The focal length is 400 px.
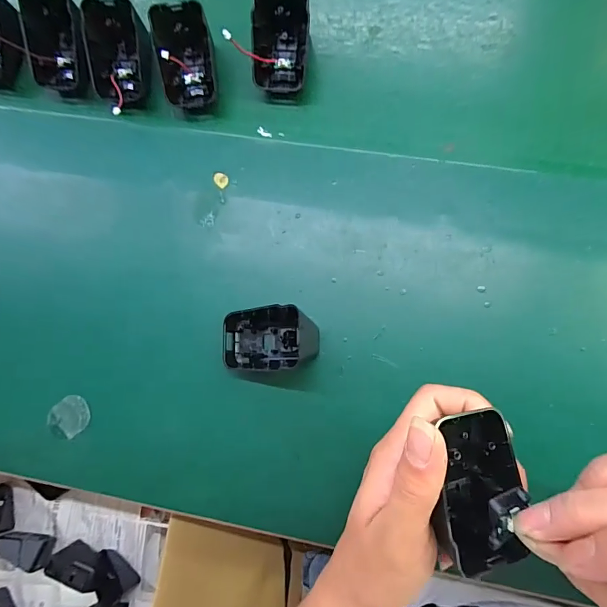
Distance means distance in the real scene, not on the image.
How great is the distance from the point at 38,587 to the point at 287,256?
644 mm

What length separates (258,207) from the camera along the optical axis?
12.91 inches

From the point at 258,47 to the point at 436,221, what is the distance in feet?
0.644

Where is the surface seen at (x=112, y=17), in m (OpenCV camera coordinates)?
(-0.143, -0.219, 0.349)

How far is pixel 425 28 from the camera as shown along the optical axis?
13.38 inches

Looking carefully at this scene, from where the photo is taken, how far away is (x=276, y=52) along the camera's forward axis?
0.343 m

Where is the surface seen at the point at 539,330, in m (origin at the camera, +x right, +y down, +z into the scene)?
(0.171, 0.019, 0.273)

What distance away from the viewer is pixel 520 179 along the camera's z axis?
0.958 feet

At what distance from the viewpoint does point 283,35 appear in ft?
1.117

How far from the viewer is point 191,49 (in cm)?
35.0

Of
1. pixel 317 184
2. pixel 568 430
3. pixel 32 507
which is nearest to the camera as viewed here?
pixel 568 430

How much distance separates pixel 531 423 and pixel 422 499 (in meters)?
0.154

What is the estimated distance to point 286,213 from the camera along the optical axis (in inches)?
12.73

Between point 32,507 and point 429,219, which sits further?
point 32,507

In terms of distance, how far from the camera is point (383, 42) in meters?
0.342

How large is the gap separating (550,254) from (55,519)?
70.6 cm

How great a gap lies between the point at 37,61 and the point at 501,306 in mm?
418

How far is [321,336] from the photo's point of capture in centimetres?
30.3

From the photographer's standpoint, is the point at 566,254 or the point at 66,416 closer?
the point at 566,254

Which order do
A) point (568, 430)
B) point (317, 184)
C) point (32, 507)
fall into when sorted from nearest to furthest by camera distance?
1. point (568, 430)
2. point (317, 184)
3. point (32, 507)

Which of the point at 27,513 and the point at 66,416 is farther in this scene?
the point at 27,513

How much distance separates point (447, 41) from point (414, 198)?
139 millimetres

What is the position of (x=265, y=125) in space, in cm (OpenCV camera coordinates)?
(-2.8, -14.5, 35.1)
